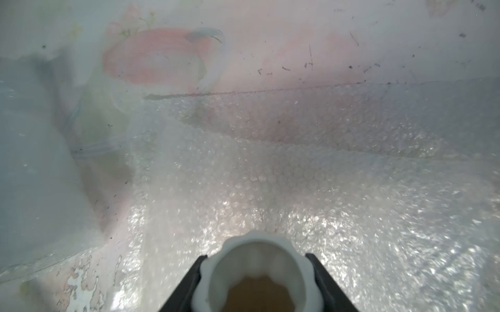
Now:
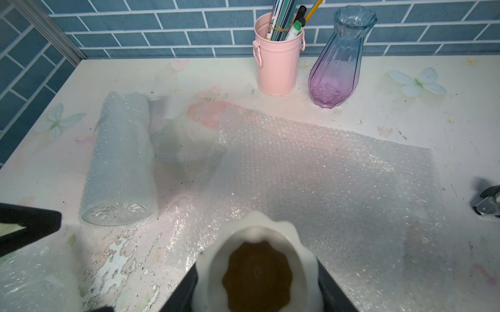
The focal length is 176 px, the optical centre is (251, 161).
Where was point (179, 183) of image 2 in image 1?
[123, 183]
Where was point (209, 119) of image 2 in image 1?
[137, 69]
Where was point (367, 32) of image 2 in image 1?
out of view
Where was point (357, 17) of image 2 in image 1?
out of view
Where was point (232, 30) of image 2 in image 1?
out of view
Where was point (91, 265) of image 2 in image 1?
[56, 306]
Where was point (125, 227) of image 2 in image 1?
[76, 257]
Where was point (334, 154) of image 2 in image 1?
[345, 76]
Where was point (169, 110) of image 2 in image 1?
[77, 70]
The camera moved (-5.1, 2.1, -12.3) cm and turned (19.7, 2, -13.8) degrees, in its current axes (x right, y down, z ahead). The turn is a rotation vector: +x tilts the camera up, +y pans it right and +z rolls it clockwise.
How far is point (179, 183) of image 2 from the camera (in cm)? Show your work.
Match in image 1: (123, 183)
Lens distortion: small
Without the rotation = (123, 183) rotated by (-19.7, -2, 13.8) degrees = (93, 213)
Parallax in x = 93 − 179 = -86 px
Pixels from centre = 93 − 251 = -158 px
Depth = (focal length × move right − pixels from centre × move ahead) ÷ parallax = (176 × (-5.1) − (-158) × (-12.3)) ÷ (-86) = (-897.6 − 1943.4) ÷ (-86) = -2841 ÷ (-86) = 33.0 cm
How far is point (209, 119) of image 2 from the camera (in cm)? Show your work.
Match in image 1: (137, 69)
Lens distortion: small, but non-square pixels can throw off triangulation
Estimated depth ≈ 39.7 cm
